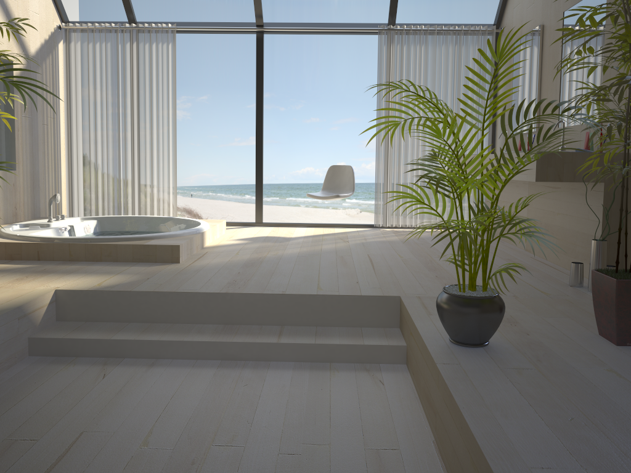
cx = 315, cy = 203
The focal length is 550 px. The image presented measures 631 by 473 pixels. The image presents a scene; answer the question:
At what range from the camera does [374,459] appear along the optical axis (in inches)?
69.6

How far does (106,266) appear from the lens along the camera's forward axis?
11.6ft

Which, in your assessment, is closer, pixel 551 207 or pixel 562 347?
pixel 562 347

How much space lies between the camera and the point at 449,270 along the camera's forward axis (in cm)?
357

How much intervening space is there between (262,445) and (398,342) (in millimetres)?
994

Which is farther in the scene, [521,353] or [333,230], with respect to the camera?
[333,230]

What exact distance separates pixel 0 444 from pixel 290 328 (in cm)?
138

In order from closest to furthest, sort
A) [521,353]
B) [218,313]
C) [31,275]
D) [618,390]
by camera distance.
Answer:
[618,390]
[521,353]
[218,313]
[31,275]

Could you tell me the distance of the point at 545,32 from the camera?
444 cm

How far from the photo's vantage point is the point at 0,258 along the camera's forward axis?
12.2 ft

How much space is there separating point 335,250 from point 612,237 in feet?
6.42

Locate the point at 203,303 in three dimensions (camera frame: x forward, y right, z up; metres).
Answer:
(2.89, -0.60, -0.53)

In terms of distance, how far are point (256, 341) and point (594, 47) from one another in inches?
114

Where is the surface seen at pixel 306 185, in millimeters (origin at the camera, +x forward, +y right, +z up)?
(16113, -264, 553)

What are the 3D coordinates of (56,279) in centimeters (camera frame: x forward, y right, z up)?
(314, -149, -44)

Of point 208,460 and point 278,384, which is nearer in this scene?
point 208,460

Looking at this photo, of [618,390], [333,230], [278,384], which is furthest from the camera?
[333,230]

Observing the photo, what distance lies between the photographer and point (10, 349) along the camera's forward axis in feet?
8.21

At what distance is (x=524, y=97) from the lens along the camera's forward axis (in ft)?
15.8

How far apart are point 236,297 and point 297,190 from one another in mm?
13277

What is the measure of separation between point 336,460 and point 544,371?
0.75 m

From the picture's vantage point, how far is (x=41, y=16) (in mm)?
5311

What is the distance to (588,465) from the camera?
1267 millimetres
